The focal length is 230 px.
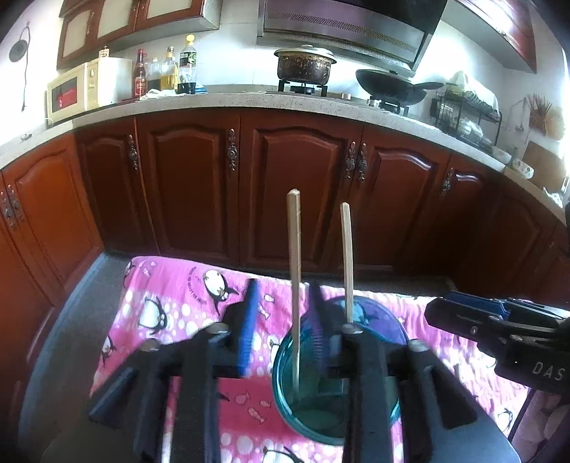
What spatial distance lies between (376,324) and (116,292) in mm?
1135

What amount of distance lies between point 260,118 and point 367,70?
0.535m

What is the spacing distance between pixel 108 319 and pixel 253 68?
1.433 meters

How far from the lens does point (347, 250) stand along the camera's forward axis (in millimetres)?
165

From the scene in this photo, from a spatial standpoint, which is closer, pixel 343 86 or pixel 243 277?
pixel 243 277

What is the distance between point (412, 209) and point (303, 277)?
1.934ft

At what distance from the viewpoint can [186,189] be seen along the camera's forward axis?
791 millimetres

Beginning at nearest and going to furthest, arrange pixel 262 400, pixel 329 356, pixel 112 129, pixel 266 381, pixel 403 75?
pixel 329 356 < pixel 262 400 < pixel 266 381 < pixel 112 129 < pixel 403 75

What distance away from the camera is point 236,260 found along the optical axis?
0.997 m

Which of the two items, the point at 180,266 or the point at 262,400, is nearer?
the point at 262,400

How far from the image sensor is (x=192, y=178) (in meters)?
0.766

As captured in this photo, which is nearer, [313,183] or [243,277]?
[243,277]

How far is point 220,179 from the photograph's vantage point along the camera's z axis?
770 millimetres

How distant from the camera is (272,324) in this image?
0.904ft

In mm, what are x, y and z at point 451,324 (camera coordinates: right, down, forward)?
(102, 56, 101)

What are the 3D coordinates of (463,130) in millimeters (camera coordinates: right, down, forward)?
(1019, -577, 886)

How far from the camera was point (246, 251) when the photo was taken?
96.6 cm

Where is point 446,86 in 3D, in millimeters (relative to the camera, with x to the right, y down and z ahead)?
(985, -884, 881)

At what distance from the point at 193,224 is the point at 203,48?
39.01 inches

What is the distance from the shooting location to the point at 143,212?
2.750ft

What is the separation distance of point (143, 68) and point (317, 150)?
3.106 feet

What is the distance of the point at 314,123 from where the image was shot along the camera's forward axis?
655 millimetres

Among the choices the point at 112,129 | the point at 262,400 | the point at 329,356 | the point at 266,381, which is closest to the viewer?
the point at 329,356
